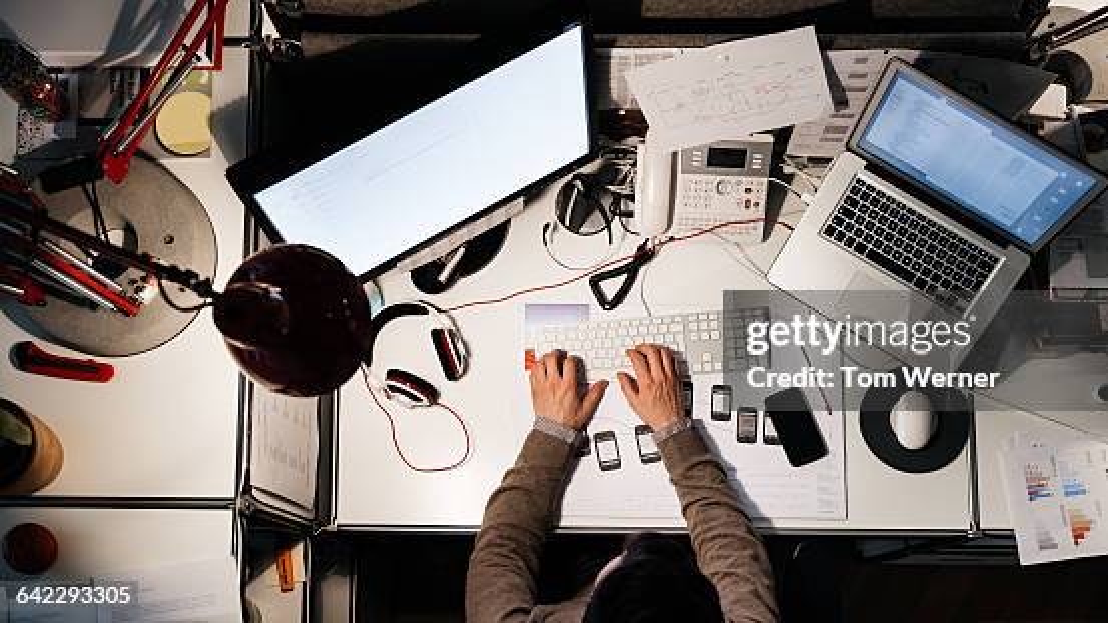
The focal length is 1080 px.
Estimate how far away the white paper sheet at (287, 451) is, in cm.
139.2
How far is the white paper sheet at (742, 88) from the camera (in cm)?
142.6
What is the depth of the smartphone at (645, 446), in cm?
158.9
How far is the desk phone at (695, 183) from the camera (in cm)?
161.0
